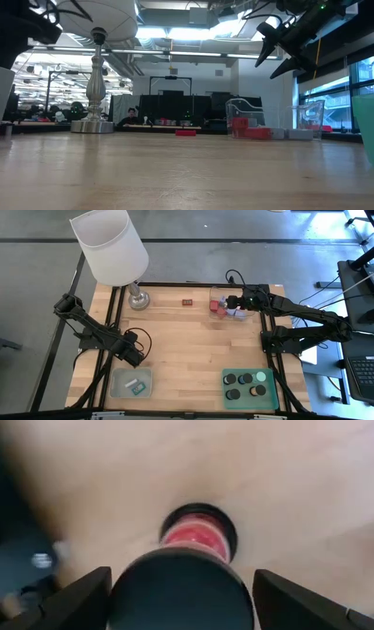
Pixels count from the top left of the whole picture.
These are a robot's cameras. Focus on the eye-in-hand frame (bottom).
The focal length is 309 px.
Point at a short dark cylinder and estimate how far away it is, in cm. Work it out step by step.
Pixel: (180, 610)
Opposite edges: (112, 593), (248, 593)
Size in the image = 248 - 112 = 136 px
True size ≈ 4.3 cm
Depth = focal length * true size / size in the image = 309 * 4.3 / 136 = 9.8 cm
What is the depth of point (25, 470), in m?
0.201
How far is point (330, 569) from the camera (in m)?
0.180
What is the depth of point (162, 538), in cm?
19.0
